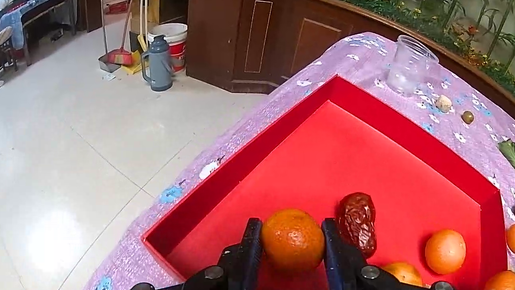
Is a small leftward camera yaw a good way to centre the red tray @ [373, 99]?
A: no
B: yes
A
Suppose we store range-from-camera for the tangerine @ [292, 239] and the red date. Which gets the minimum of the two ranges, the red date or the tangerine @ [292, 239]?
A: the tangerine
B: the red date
A
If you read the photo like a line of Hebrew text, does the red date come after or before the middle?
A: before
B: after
A
